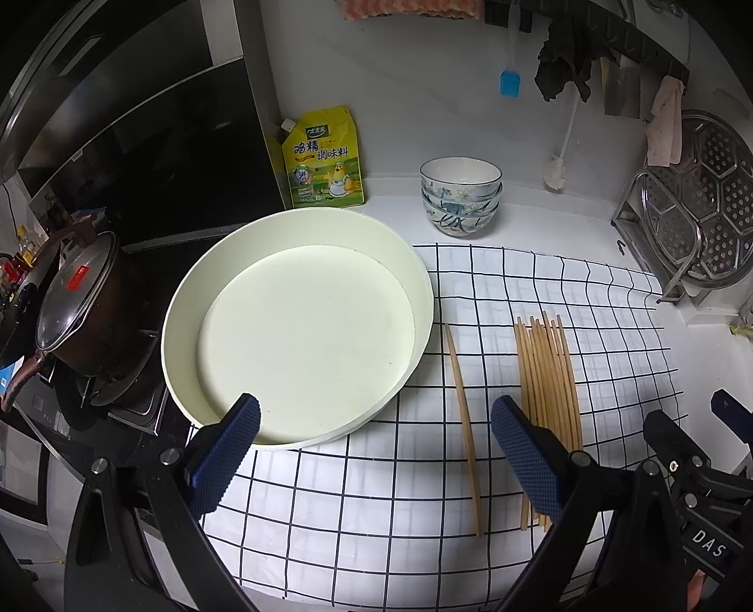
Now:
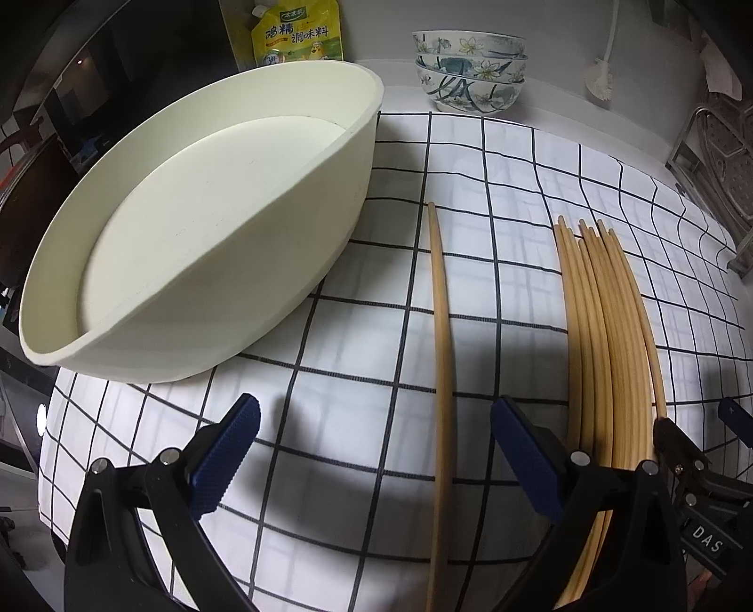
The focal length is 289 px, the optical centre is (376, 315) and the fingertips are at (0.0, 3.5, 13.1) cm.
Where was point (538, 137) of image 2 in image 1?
[506, 254]
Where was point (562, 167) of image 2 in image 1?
[521, 274]
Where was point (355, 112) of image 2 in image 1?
[394, 259]
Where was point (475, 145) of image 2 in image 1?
[466, 270]
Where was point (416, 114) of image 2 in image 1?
[427, 245]
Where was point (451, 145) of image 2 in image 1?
[452, 273]
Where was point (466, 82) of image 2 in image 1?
[460, 219]
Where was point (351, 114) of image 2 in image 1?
[390, 258]
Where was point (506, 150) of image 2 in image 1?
[485, 270]
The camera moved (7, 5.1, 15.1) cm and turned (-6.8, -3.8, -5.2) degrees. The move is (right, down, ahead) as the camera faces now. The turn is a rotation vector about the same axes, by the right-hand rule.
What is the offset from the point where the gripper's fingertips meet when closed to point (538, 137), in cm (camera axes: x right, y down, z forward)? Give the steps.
Same point in image 1: (506, 254)
Lens distortion: too large to triangulate
Depth by eye ≈ 19.0 cm
Right of the camera ≈ 14.4 cm
Down from the camera ≈ -15.9 cm
From the fingertips = (right, down, depth) - fingertips = (14.4, -15.9, 19.0) - (0.0, 3.5, 13.1) = (14.4, -19.4, 5.9) cm
Between the fingers? no
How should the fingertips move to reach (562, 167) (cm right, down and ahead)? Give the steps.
Same point in image 1: (521, 274)
Lens distortion: too large to triangulate
Depth by eye ≈ 19.1 cm
Right of the camera ≈ 16.5 cm
Down from the camera ≈ -13.1 cm
From the fingertips = (right, down, depth) - fingertips = (16.5, -13.1, 19.1) - (0.0, 3.5, 13.1) = (16.5, -16.6, 6.0) cm
Between the fingers? no
